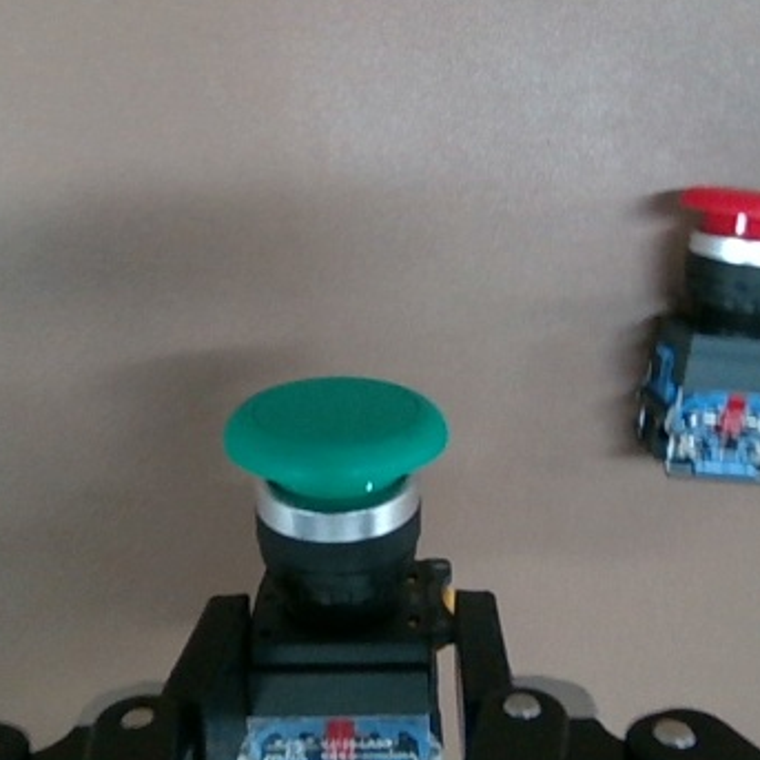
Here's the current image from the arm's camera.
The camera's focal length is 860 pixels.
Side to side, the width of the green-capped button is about 36 millimetres.
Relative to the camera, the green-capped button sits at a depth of 139 millimetres.
